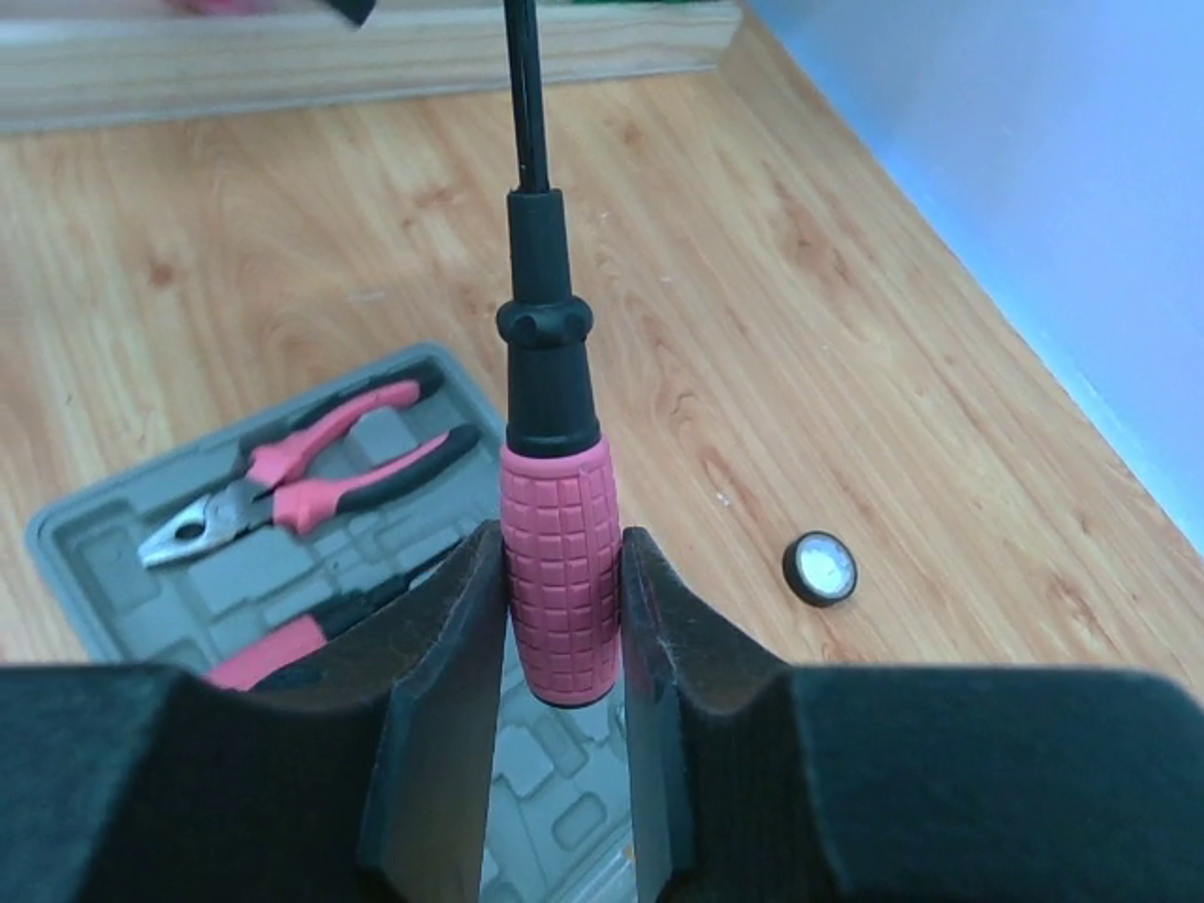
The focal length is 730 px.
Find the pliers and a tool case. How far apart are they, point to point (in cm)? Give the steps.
Pliers: at (269, 493), depth ≈ 33.1 cm
Tool case: at (557, 836), depth ≈ 30.7 cm
Offset in the image plane ≈ 19.5 cm
Depth offset = 33.1 - 30.7 = 2.4 cm
Straight-line distance = √(offset in the image plane² + depth offset²) = √(19.5² + 2.4²) = 19.6 cm
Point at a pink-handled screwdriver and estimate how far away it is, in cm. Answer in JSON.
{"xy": [561, 537], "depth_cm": 12.6}
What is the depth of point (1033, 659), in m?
0.447
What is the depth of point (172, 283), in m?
0.386
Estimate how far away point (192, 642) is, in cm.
29.9
